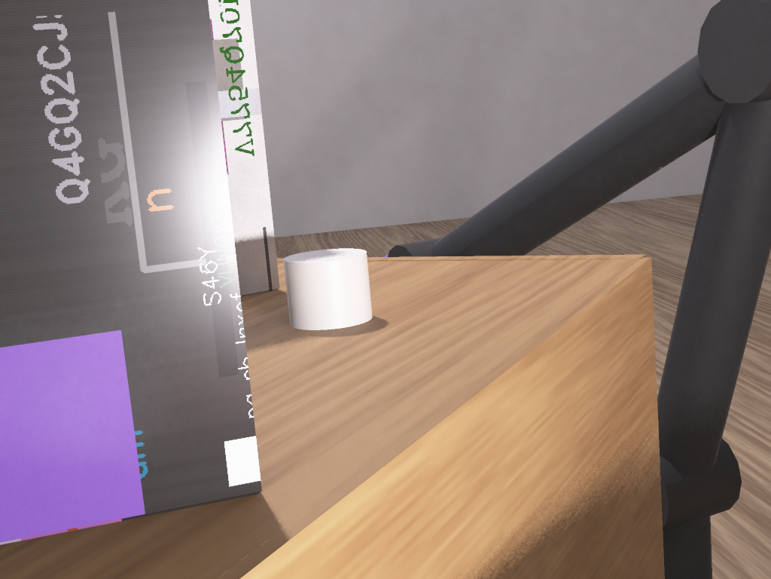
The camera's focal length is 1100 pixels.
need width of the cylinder ~0.028 m
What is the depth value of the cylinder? ~0.372 m
